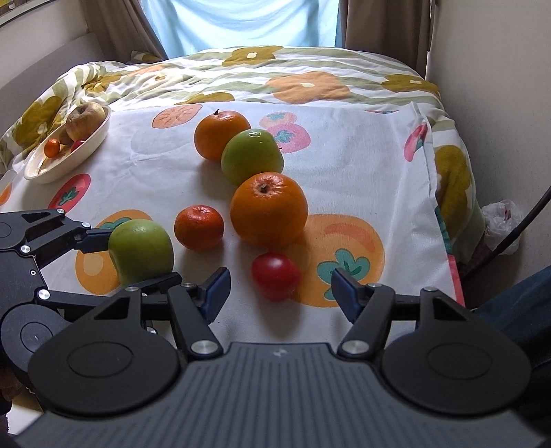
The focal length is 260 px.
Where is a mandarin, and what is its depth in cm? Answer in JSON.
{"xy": [199, 226], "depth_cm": 18.4}
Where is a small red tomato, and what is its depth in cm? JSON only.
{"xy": [276, 279], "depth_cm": 16.1}
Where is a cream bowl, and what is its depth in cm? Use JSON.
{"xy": [69, 165], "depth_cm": 28.1}
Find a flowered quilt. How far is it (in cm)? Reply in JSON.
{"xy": [310, 69], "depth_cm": 90.4}
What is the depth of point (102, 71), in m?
1.130
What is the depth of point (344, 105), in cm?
71.7
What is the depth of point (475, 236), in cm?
51.5
